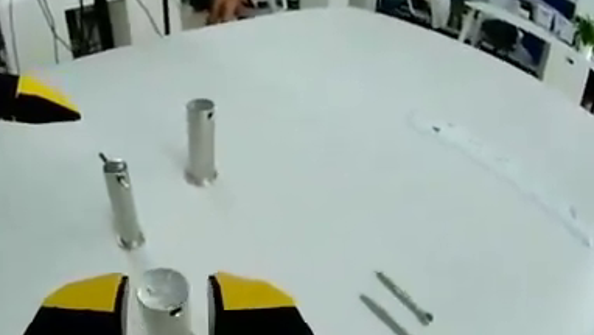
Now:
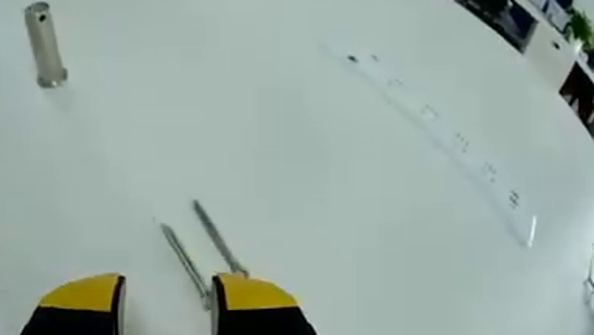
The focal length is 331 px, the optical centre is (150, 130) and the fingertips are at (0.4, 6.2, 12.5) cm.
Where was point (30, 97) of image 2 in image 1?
[184, 195]
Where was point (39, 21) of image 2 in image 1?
[206, 118]
